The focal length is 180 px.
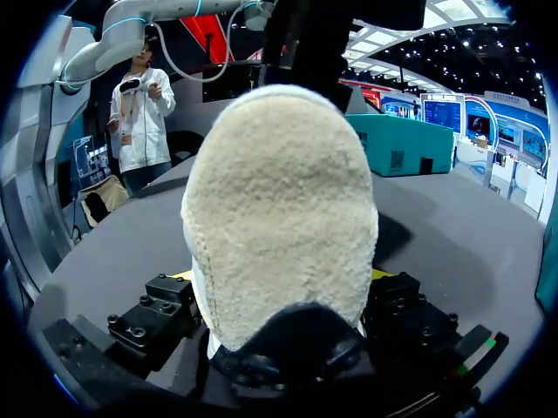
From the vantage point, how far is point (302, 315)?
0.157 ft

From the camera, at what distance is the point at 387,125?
0.325 metres

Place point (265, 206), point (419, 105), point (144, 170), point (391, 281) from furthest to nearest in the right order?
point (419, 105), point (144, 170), point (391, 281), point (265, 206)

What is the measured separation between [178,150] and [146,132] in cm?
152.1

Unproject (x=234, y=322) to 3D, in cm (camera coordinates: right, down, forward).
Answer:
(-1.6, 4.0, 5.0)

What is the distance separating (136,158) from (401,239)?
1.371m

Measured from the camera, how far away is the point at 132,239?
0.638 feet

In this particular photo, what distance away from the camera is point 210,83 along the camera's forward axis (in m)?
2.136

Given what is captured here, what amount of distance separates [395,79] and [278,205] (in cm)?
750.0

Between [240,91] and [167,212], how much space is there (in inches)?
100.89

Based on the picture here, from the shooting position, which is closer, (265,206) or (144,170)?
(265,206)

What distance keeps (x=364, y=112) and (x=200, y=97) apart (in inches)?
92.38

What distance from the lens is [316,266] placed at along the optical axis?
0.050m

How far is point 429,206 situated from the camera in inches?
9.08

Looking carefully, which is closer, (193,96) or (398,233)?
(398,233)

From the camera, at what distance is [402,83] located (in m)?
4.633

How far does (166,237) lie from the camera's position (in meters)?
0.202

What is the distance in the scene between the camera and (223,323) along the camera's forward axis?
0.050m

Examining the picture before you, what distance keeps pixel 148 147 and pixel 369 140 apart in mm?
1258

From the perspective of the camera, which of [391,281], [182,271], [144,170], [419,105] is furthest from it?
[419,105]

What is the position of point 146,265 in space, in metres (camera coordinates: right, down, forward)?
(-0.148, 0.070, 0.151)

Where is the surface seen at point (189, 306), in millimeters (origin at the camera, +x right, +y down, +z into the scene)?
(-45, 51, 70)

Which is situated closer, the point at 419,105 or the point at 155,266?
the point at 155,266
